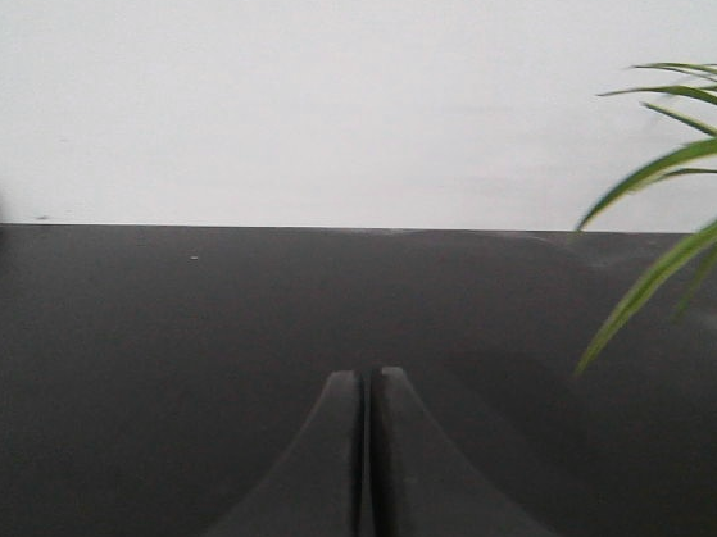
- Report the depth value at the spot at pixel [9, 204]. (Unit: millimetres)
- Approximately 842 mm
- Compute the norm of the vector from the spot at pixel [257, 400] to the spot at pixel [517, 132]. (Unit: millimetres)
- Approximately 550 mm
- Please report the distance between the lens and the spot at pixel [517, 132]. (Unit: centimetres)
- Approximately 84.9 cm
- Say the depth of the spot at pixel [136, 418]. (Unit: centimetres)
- Approximately 45.0 cm
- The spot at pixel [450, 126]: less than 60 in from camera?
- Yes
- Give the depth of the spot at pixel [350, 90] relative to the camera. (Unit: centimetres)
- Approximately 81.0 cm
